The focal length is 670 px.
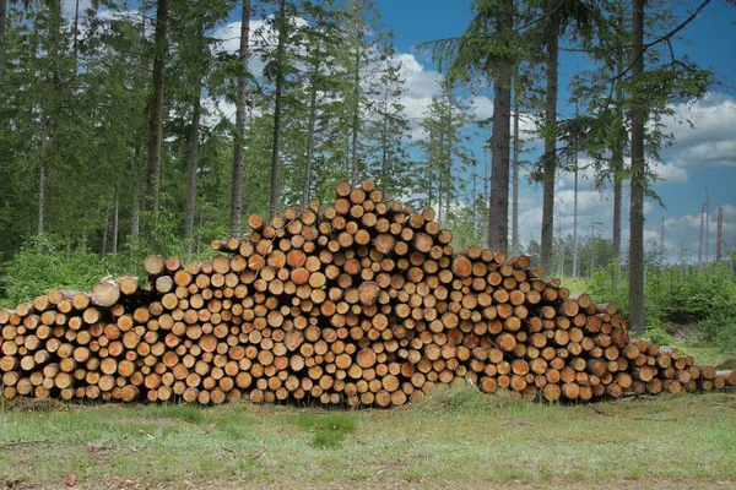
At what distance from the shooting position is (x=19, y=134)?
2097 centimetres

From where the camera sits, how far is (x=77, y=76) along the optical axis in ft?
65.9

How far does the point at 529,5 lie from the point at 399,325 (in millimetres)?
7881

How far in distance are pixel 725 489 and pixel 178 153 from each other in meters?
18.5

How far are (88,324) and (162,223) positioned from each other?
594cm

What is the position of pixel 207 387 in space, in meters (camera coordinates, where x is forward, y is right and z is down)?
(8.64, -2.06, 1.84)

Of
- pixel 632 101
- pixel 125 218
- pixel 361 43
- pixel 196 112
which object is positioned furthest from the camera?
pixel 125 218

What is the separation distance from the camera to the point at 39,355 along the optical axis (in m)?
8.49

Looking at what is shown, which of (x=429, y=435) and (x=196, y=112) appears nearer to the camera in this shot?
(x=429, y=435)

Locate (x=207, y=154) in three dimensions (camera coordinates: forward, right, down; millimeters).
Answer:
(19797, -4717, -2657)

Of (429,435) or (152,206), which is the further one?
(152,206)

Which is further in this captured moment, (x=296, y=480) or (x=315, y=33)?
(x=315, y=33)

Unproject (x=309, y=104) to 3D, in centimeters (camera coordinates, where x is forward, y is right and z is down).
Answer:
(3061, -265, -640)

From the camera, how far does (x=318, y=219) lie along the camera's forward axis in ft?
29.1

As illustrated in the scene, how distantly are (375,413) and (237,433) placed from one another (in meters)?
2.29

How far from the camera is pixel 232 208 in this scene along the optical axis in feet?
59.0

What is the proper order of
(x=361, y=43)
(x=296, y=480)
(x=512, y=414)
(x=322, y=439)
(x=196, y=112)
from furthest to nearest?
(x=361, y=43) > (x=196, y=112) > (x=512, y=414) > (x=322, y=439) > (x=296, y=480)

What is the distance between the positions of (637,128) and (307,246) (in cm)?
841

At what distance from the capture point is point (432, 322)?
8.81m

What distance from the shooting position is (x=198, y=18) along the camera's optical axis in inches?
664

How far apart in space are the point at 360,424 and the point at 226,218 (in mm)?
31808

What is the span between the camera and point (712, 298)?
1678 cm

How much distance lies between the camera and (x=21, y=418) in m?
7.63
